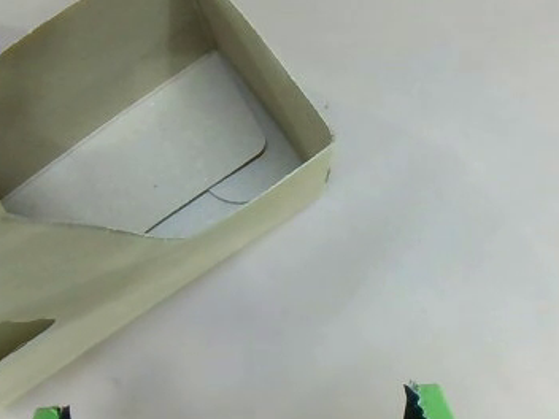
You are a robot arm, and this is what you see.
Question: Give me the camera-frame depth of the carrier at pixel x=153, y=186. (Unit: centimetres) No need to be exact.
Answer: 25 centimetres.

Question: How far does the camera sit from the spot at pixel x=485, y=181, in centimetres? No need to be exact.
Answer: 24 centimetres.

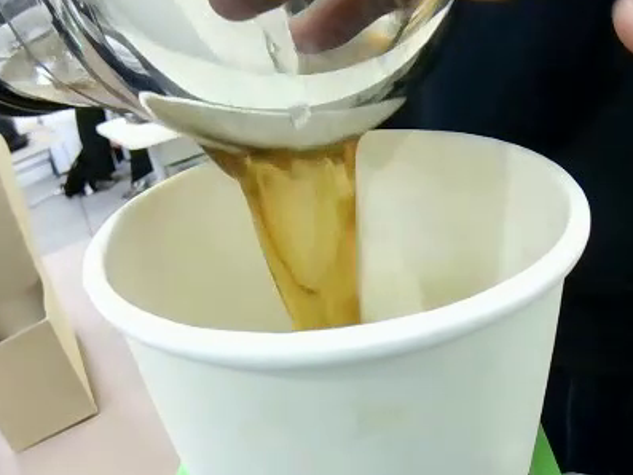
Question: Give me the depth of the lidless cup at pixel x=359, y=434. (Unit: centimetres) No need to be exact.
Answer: 7 centimetres.

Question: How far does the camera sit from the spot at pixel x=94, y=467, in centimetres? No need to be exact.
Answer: 37 centimetres.

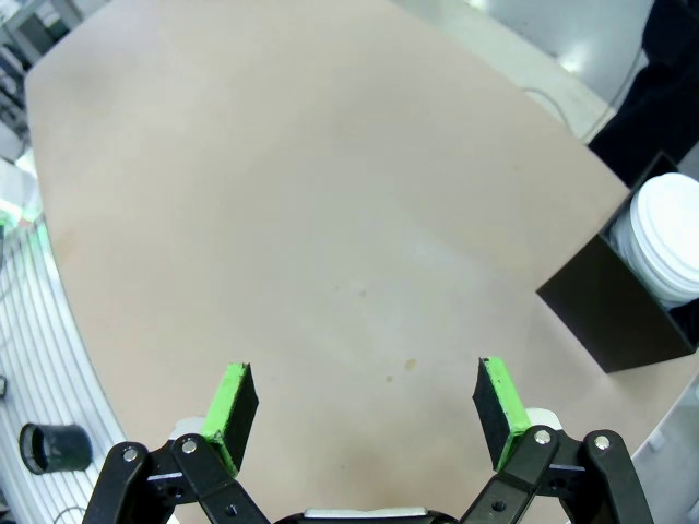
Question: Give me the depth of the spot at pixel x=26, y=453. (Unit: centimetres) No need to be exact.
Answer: 40 centimetres.

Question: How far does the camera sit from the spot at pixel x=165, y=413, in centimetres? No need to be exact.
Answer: 36 centimetres.

